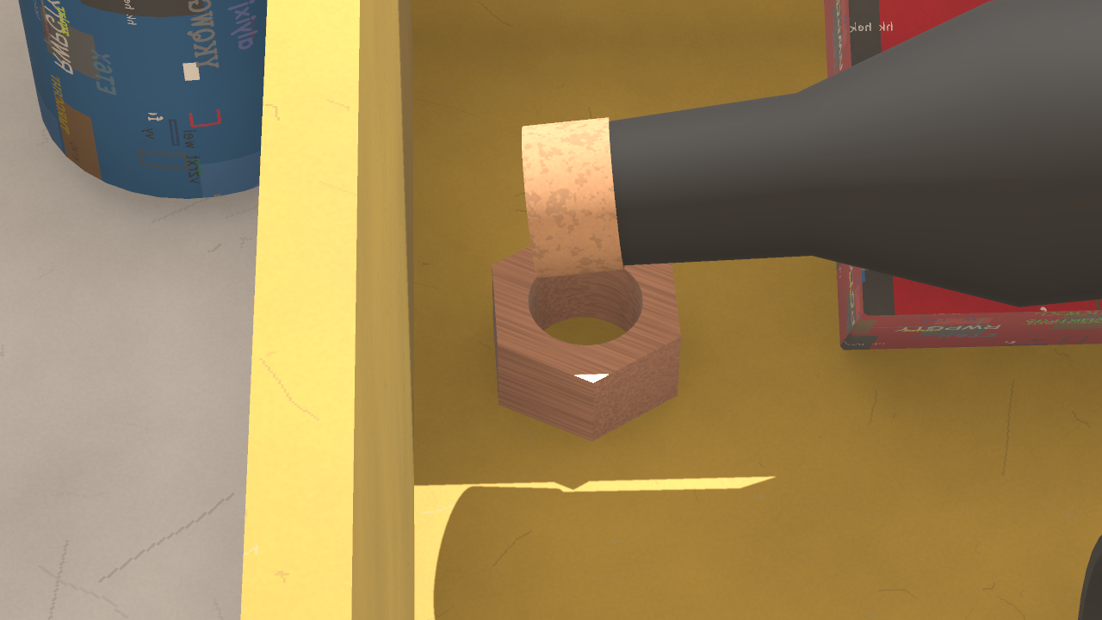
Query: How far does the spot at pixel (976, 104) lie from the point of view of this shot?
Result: 0.527 metres
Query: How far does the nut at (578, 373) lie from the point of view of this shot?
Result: 0.587 metres
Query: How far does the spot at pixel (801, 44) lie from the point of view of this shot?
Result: 0.677 metres
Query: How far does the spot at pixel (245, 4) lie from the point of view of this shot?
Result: 0.600 metres
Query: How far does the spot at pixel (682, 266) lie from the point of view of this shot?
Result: 0.632 metres
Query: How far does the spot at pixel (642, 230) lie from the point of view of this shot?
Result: 0.544 metres
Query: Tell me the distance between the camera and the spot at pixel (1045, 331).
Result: 0.601 metres
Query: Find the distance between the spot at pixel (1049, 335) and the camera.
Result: 0.606 metres
